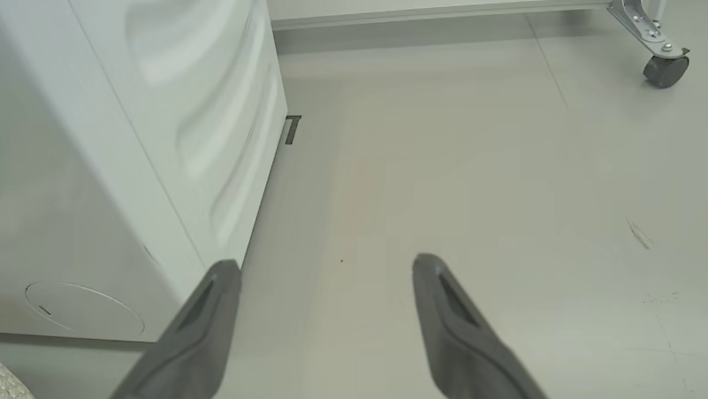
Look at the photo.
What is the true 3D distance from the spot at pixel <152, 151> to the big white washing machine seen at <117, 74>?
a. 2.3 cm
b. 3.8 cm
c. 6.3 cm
c. 6.3 cm

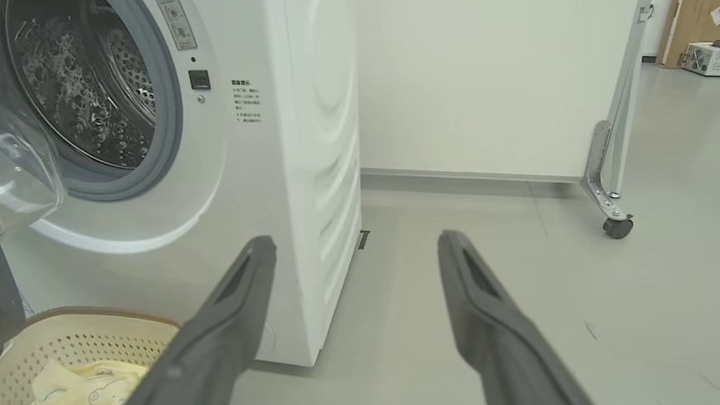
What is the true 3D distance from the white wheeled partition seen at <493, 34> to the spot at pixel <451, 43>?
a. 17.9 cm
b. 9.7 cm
b. 9.7 cm

